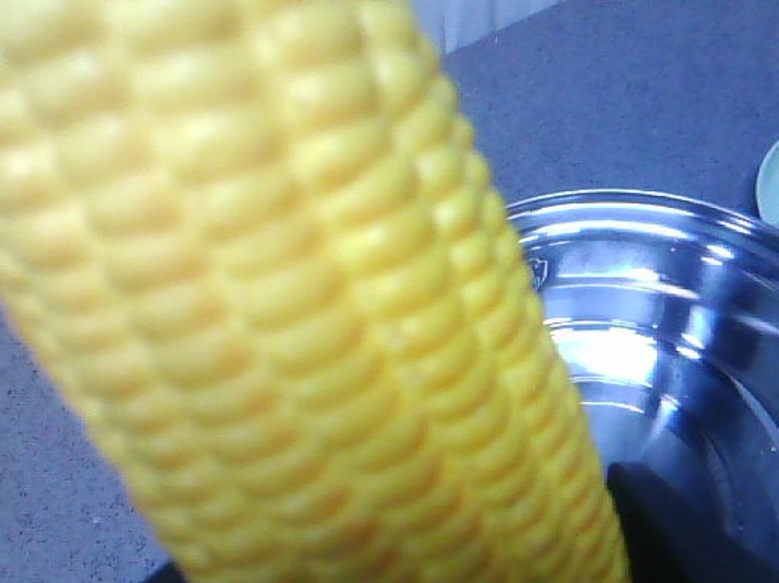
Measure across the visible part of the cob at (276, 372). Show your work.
Actual size ≈ 4.7 cm
Endpoints: (92, 440), (531, 280)
Size in pixels = √((531 − 92)² + (440 − 280)²) = 467 px
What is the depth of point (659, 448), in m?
0.412
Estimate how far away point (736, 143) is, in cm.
57.8
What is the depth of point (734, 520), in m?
0.348
